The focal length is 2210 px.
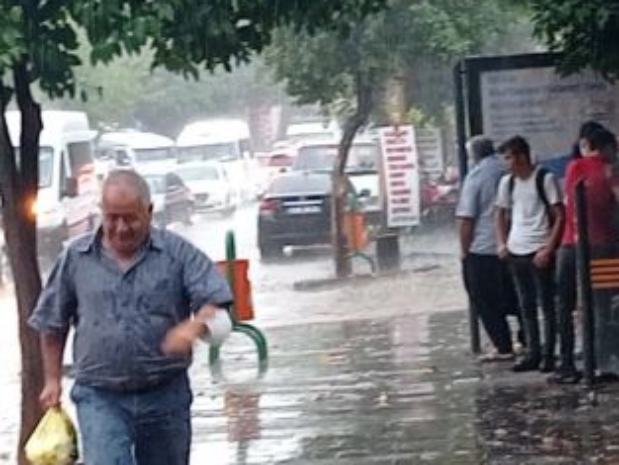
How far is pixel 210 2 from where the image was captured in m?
12.7

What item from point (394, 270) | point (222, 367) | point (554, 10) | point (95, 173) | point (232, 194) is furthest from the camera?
point (232, 194)

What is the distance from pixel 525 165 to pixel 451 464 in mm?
4211

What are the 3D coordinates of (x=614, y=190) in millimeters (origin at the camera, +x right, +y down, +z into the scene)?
(2084, -285, 15043)

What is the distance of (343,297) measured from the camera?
2892 cm

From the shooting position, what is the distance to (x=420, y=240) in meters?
41.1

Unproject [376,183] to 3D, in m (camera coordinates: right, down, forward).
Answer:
(1.34, -0.99, 44.11)

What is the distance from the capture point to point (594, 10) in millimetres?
15034

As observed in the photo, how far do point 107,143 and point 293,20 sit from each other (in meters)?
47.0

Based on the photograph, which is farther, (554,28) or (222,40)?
(554,28)

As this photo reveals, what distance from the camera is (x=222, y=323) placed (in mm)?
8411

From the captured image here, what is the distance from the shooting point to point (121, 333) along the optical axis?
8.49 m

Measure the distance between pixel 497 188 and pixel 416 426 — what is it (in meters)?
3.21

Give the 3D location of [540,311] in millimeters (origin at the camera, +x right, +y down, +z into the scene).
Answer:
(1780, 608, 16926)

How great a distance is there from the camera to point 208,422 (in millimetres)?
14997

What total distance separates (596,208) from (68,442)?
22.5 feet

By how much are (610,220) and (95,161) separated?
1163 inches

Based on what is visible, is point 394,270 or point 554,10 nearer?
point 554,10

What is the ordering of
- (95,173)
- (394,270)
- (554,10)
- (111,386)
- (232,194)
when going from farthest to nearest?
1. (232,194)
2. (95,173)
3. (394,270)
4. (554,10)
5. (111,386)

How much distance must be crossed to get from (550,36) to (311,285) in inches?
621

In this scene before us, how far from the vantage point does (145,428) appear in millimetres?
8613

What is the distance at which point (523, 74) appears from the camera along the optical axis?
17092 millimetres

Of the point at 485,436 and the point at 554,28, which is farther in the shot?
the point at 554,28
